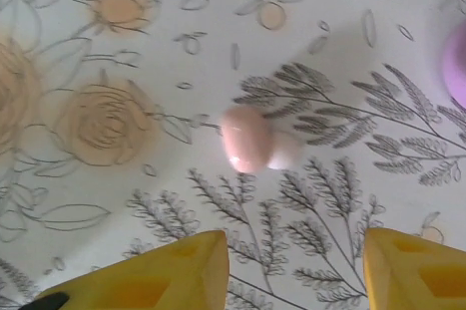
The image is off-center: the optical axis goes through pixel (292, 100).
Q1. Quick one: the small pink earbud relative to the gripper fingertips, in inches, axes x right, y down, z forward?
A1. -0.5, -0.8, 1.5

